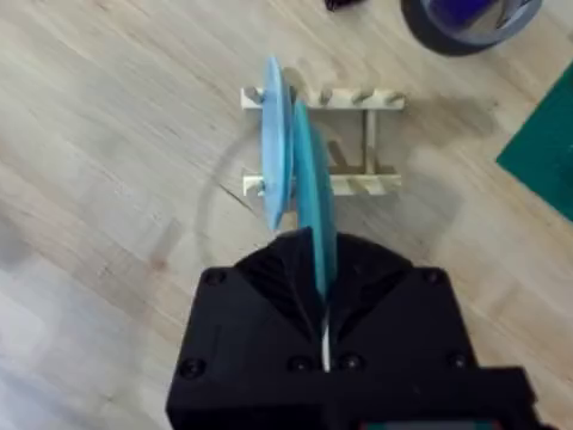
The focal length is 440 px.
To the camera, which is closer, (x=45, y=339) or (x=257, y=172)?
(x=257, y=172)

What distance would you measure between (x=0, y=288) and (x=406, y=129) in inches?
14.13

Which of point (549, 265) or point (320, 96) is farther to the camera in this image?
point (549, 265)

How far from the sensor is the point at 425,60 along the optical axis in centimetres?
34.1

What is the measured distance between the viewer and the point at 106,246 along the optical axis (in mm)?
372

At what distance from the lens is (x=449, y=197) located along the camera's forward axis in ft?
1.178

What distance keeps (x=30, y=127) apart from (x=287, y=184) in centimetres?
23.4

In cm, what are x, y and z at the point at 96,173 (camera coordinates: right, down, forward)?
(-15.2, -3.3, 36.2)

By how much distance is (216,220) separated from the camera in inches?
14.43

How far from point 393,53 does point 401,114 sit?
4.8 centimetres

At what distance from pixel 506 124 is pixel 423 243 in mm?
120

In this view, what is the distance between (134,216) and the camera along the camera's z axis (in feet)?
1.206

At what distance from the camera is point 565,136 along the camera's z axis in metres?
0.345

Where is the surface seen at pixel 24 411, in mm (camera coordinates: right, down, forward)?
(-226, 170, 399)

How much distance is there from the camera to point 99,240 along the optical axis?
37.2 centimetres

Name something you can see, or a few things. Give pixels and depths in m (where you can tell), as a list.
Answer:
- dish rack (345, 143): 0.353 m
- teal plate (318, 227)
- pale blue plate (273, 137): 0.268 m

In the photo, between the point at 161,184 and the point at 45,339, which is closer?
the point at 161,184

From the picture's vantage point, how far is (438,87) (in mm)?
345
